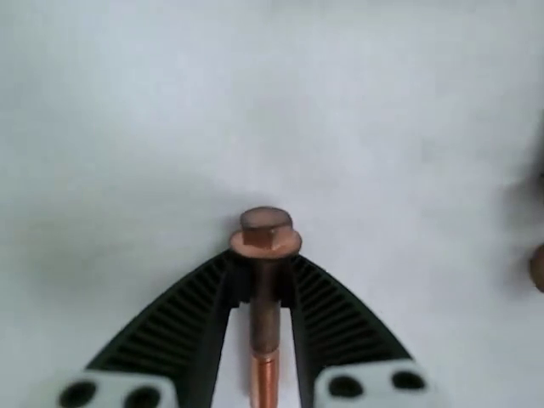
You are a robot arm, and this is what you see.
Compute the depth of the copper bolt at pixel column 265, row 240 in camera coordinates. Give it in centimeters. Tell me briefly.
=> Depth: 11.1 cm.
Estimate depth: the surface at column 459, row 50. Give it in centimeters. Tell me briefly.
=> It's roughly 10.3 cm from the lens.
what is distance of the surface at column 115, row 322 to the camera
Give it in centimeters. Tell me briefly.
=> Roughly 13.0 cm.
